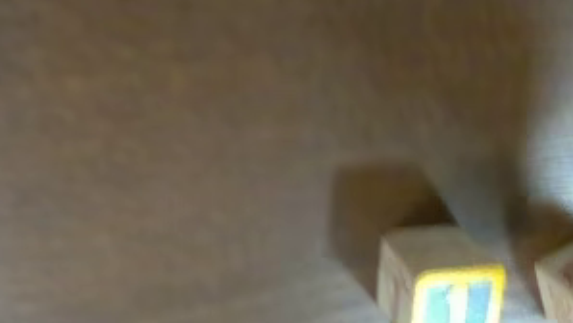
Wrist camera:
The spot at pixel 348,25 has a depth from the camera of 7 in.
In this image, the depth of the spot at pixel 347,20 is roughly 7 in.
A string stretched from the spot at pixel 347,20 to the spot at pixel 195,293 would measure 4 in.
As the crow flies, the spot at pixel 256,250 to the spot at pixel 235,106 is 2 in.
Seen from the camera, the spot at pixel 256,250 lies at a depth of 8 in.
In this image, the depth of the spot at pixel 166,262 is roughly 8 in.
